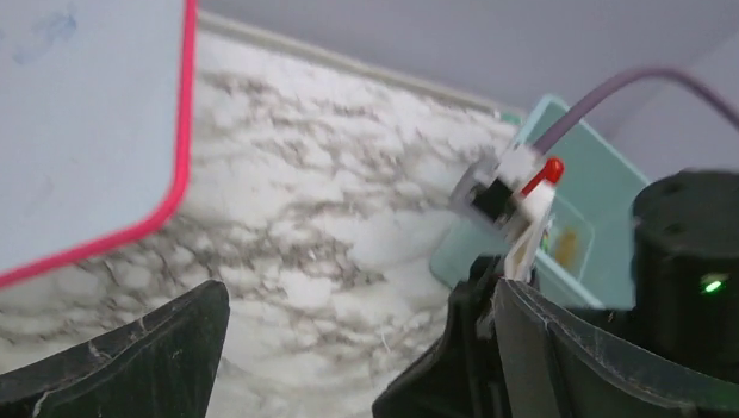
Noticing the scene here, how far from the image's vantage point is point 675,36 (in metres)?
0.819

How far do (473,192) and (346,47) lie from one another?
565 mm

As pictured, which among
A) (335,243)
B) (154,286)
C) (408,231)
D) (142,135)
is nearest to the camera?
(142,135)

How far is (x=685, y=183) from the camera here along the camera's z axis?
209 mm

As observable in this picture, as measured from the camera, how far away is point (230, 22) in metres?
0.693

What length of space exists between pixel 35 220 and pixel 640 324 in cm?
28.4

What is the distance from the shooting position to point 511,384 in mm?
130

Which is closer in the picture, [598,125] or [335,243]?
[335,243]

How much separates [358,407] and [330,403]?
0.028 meters

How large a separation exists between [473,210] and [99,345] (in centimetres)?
18.8

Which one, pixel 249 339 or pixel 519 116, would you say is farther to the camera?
pixel 519 116

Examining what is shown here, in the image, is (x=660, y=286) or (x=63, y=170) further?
(x=63, y=170)

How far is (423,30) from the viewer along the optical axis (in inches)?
29.57

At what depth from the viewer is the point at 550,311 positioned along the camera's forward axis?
0.111m

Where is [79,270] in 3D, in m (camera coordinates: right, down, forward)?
(-0.242, 0.052, 0.435)

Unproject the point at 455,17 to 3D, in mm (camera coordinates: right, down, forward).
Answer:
(124, -273, 738)

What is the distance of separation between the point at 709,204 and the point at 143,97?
0.270 m

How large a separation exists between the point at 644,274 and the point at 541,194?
0.217 feet

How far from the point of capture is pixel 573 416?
0.088m

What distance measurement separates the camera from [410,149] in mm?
720

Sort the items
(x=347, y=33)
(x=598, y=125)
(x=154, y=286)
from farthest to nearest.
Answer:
1. (x=598, y=125)
2. (x=347, y=33)
3. (x=154, y=286)

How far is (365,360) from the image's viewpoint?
0.511 metres

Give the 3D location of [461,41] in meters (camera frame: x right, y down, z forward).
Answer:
(0.139, -0.252, 0.777)
